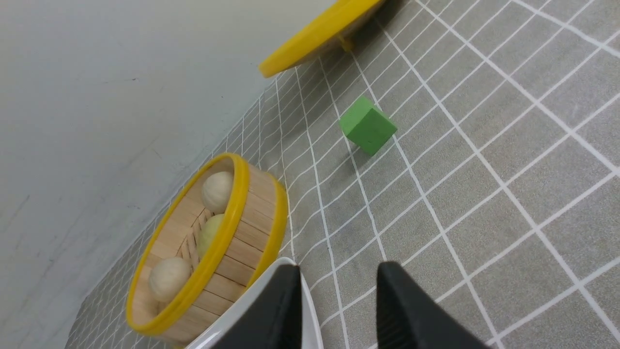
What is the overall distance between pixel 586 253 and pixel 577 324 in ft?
0.11

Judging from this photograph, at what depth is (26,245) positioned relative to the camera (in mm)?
946

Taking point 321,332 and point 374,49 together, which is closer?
point 321,332

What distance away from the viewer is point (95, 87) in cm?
75.2

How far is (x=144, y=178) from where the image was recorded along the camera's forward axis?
34.46 inches

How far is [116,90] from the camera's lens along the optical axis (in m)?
0.76

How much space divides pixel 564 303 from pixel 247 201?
30.1 centimetres

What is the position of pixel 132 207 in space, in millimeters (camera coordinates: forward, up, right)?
(917, -52, -387)

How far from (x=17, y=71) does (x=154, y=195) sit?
1.039 ft

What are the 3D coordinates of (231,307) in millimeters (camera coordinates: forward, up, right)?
(413, -117, -82)

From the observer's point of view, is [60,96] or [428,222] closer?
[428,222]

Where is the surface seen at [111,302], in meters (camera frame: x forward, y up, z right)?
(0.848, -0.230, -0.399)

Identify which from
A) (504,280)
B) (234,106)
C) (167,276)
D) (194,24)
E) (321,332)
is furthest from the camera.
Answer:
(234,106)

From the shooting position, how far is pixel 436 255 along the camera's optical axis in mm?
282

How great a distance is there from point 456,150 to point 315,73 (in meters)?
0.35

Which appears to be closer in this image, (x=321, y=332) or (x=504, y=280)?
(x=504, y=280)

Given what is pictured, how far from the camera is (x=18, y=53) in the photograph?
2.317 ft

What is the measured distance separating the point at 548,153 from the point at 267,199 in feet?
0.92

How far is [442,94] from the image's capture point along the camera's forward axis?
366mm

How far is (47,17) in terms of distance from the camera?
0.68m

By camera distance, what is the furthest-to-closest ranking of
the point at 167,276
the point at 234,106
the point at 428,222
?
1. the point at 234,106
2. the point at 167,276
3. the point at 428,222

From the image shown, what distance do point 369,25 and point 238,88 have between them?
30.2 centimetres

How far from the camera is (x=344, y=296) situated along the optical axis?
13.03 inches
